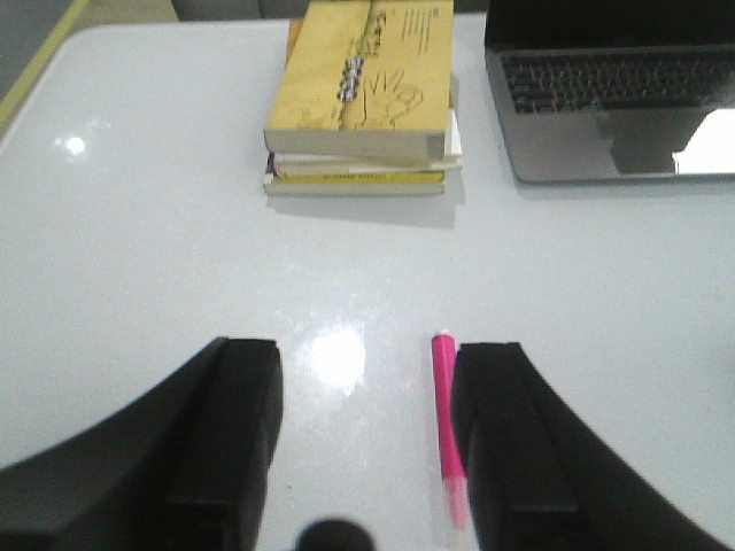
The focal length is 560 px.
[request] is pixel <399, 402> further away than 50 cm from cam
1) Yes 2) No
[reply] 2)
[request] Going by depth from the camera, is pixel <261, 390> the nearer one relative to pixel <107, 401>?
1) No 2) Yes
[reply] 2)
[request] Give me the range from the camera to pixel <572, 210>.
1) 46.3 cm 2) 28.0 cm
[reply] 1)
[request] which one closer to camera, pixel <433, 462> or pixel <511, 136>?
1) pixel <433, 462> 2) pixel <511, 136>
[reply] 1)
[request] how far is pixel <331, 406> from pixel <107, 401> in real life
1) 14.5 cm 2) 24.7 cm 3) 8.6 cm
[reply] 1)
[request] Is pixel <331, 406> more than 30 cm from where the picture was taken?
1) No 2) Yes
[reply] 2)
